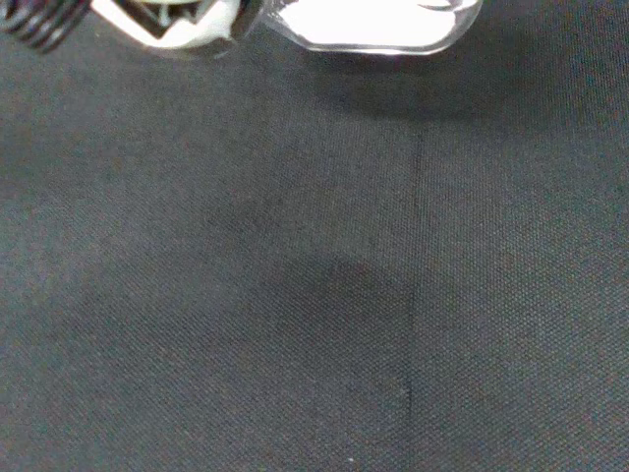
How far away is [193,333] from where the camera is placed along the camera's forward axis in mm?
138

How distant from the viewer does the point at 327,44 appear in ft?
0.559

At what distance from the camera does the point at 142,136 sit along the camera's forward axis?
0.168 metres

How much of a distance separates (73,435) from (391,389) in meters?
0.069

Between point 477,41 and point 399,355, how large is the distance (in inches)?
3.71

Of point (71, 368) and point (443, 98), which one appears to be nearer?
point (71, 368)

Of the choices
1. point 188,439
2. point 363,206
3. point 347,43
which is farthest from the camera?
point 347,43

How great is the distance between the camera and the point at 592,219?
14.0 centimetres

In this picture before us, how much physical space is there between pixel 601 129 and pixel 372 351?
0.266ft

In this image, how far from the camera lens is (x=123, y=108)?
0.175 m

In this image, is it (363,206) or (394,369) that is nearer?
(394,369)

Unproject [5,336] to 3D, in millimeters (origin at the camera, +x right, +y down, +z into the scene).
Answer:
(-74, 24, 145)

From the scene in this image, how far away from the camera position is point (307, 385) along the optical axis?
12.9cm

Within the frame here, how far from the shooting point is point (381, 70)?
0.555 ft

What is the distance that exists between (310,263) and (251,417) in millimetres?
38

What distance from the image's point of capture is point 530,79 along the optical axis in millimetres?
161

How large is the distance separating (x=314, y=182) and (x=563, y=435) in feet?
0.263

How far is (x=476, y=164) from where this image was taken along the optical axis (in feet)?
0.494

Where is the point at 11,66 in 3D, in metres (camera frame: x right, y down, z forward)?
(-0.097, -0.054, 0.192)

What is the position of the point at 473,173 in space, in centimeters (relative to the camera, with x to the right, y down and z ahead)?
(3.9, -1.6, 15.0)

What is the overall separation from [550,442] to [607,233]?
0.050 meters

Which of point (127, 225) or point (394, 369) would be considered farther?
point (127, 225)

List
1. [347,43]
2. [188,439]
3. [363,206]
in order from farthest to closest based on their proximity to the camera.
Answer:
[347,43] → [363,206] → [188,439]
